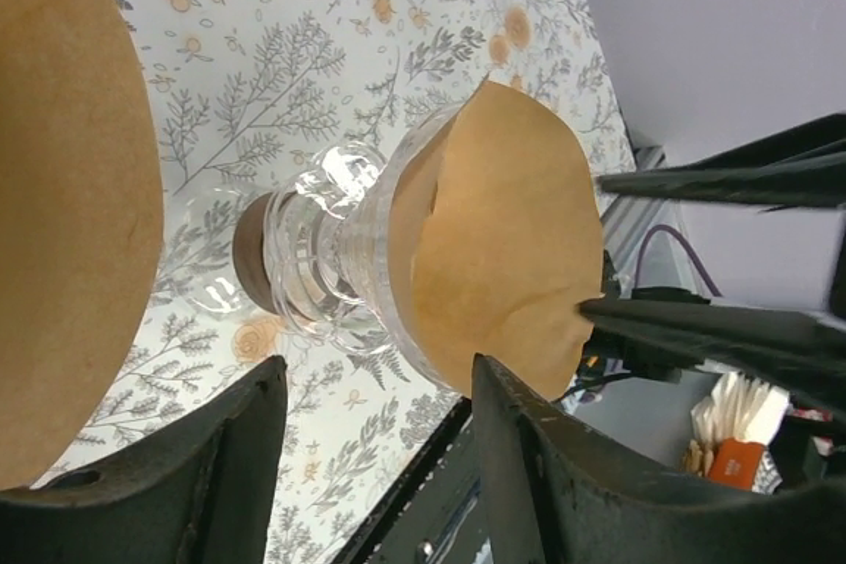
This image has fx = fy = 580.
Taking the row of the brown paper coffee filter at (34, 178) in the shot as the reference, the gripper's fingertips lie below it.
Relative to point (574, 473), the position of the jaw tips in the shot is higher.
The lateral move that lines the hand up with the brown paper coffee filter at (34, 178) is 67 mm to the left.
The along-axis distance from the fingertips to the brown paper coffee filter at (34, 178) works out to 9 mm.
